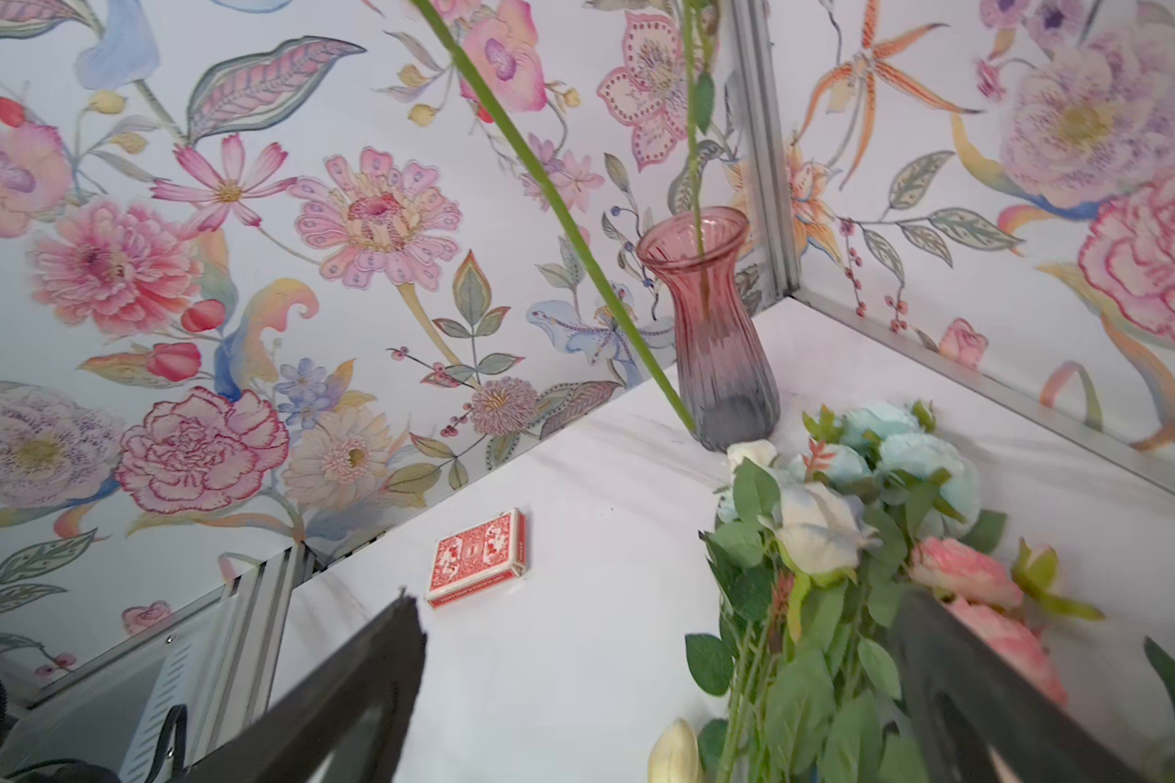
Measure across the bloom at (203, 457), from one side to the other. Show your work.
Real size ≈ 12.4 cm
Opposite edges: (181, 401), (223, 506)
Size in pixels = sqrt((223 - 181)^2 + (506 - 401)^2) = 113 px
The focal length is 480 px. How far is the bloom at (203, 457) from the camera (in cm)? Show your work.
Depth = focal length * real size / size in pixels = 480 * 12.4 / 113 = 52.7 cm
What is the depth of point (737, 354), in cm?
42.9
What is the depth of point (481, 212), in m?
0.54
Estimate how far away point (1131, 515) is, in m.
0.34
